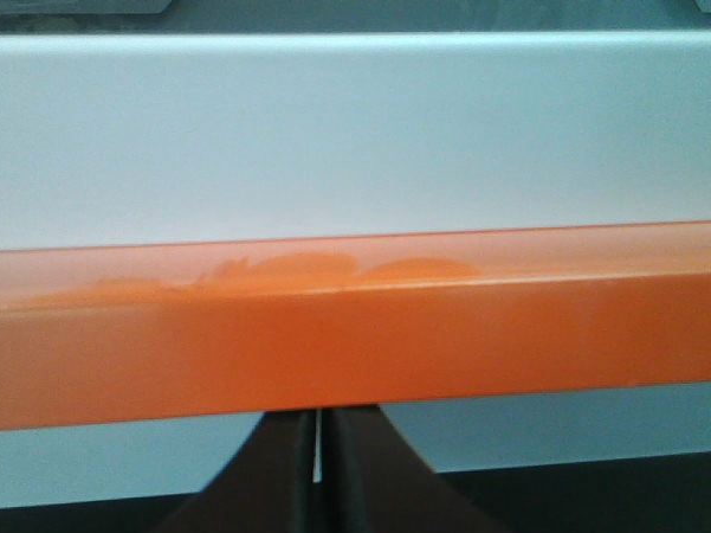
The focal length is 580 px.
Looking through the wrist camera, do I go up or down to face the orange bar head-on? Up
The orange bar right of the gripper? No
